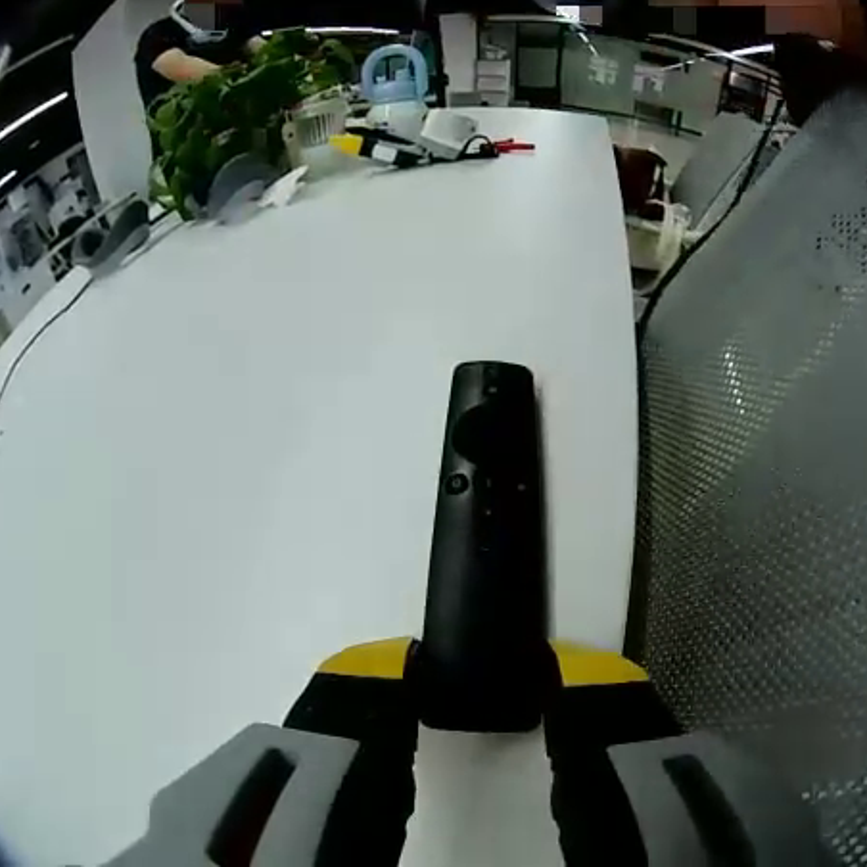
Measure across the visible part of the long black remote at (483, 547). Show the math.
Physical span ≈ 3.5 cm
Opposite edges: (432, 547), (543, 547)
Span in the image = 543 - 432 = 111 px
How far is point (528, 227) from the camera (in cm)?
31.2
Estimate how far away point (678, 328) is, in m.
0.187
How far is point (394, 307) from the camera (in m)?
0.239
